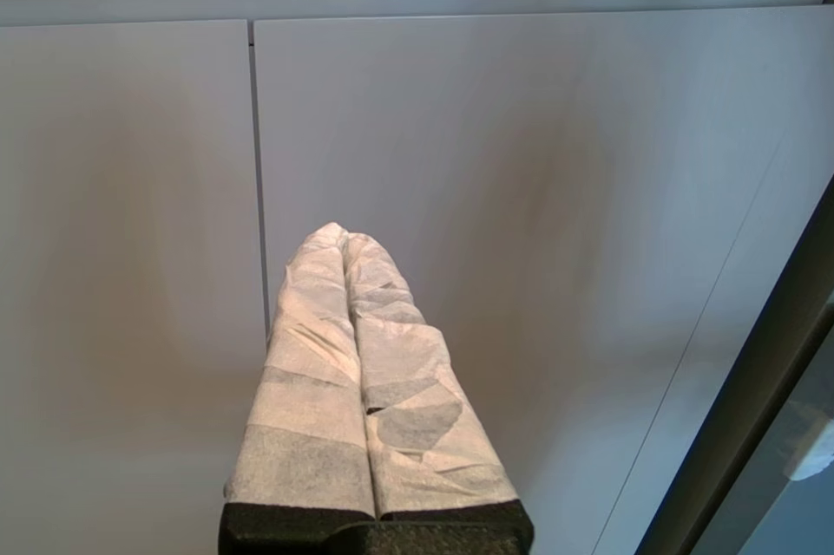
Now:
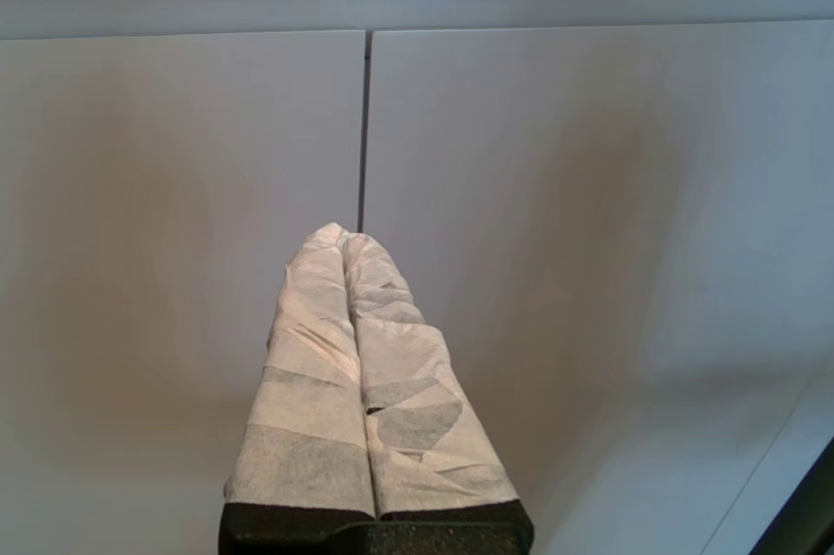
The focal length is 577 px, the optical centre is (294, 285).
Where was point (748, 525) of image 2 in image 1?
[657, 483]
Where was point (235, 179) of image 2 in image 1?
[155, 155]
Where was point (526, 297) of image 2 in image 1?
[428, 265]
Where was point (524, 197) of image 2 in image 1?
[415, 171]
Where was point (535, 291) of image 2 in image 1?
[435, 259]
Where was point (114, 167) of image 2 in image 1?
[47, 144]
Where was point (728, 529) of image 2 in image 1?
[640, 488]
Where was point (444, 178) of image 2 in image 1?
[342, 153]
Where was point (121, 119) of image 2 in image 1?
[51, 101]
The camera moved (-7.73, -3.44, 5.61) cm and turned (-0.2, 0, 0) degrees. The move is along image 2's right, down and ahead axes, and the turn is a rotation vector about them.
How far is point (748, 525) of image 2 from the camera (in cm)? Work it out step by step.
Same point in image 1: (657, 483)
Lens distortion: small
Corrected for the turn = (657, 483) rotated by (0.2, 0, 0) degrees = (657, 481)
Parallax in x = 657 - 748 = -91 px
Pixels from centre = 657 - 294 = 363 px
Depth = (focal length * move right - pixels from centre * move ahead) / parallax = (577 * (-7.73) - 363 * 5.61) / (-91) = (-4460.21 - 2036.43) / (-91) = -6496.64 / (-91) = 71.4 cm
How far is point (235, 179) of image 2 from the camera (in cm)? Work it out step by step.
Same point in image 1: (155, 155)
Lens distortion: small
Corrected for the turn = (155, 155) rotated by (0.2, 0, 0) degrees = (155, 153)
Parallax in x = 155 - 235 = -80 px
Pixels from centre = 155 - 294 = -139 px
Depth = (focal length * move right - pixels from centre * move ahead) / parallax = (577 * (-7.73) - (-139) * 5.61) / (-80) = (-4460.21 - (-779.79)) / (-80) = -3680.42 / (-80) = 46.0 cm
